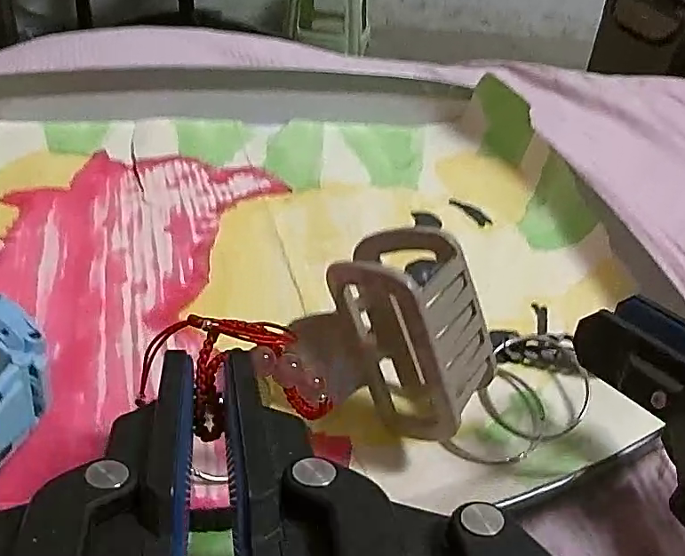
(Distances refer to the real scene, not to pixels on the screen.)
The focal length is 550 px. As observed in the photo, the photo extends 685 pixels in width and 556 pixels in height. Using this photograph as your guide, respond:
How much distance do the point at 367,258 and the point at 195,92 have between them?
0.578 feet

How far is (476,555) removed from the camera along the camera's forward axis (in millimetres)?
68

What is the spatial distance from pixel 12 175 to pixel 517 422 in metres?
0.25

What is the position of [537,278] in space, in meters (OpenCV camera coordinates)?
(0.096, 0.002, 0.254)

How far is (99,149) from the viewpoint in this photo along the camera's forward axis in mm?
256

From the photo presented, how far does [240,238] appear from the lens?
23.0cm

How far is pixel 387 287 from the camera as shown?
14.5 centimetres

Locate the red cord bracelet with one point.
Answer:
(242,347)

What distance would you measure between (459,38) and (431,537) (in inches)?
95.50

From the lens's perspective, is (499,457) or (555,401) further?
(555,401)

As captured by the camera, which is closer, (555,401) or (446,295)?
(446,295)

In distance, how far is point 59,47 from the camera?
15.05 inches

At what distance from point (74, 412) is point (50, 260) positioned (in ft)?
0.24

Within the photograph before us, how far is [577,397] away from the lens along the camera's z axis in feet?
0.66

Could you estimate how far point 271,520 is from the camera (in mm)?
75

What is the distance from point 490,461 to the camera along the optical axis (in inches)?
6.86

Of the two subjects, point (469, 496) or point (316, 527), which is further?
point (469, 496)

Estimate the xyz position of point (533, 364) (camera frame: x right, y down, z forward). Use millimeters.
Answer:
(79, 35, 212)
